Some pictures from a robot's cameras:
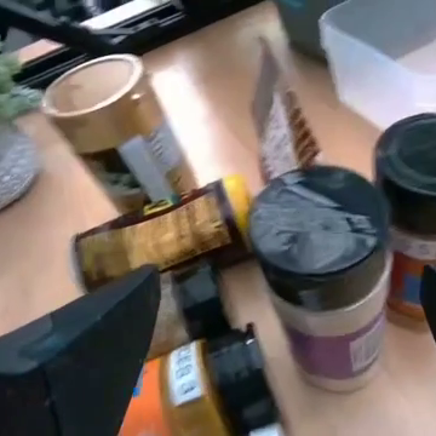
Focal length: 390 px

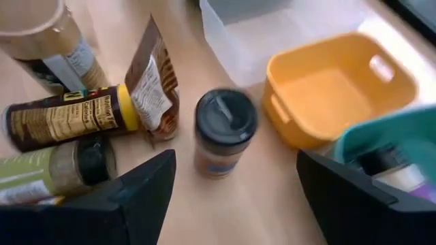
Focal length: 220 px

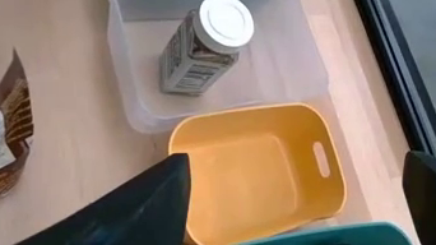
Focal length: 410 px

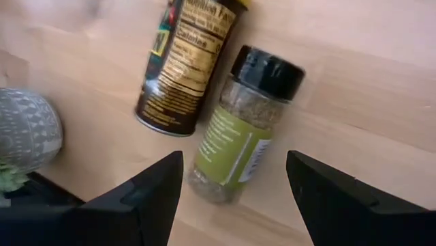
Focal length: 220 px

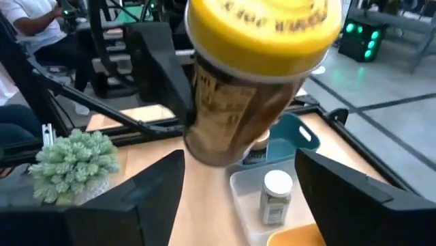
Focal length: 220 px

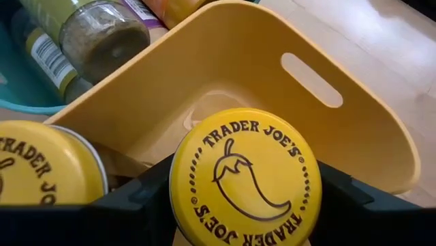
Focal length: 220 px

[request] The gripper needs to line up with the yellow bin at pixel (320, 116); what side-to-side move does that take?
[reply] 5.7 centimetres to the right
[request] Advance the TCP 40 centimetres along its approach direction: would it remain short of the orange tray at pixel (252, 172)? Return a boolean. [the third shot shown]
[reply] false
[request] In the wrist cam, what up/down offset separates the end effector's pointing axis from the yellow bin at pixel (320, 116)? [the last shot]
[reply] 1.0 centimetres up
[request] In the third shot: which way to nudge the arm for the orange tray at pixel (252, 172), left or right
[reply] left
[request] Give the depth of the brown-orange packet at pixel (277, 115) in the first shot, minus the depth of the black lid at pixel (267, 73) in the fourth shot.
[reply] 5.4 centimetres
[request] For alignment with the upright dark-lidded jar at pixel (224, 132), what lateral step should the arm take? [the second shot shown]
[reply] 0.6 centimetres to the left
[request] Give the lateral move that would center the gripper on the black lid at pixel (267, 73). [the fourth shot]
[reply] 1.9 centimetres to the right
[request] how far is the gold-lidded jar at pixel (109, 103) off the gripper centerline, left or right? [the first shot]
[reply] 8.6 centimetres to the left
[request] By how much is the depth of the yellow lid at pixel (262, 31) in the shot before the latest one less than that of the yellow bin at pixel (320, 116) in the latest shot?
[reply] 8.5 centimetres
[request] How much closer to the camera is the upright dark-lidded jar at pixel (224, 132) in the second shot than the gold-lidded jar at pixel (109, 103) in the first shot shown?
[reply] 5.6 centimetres
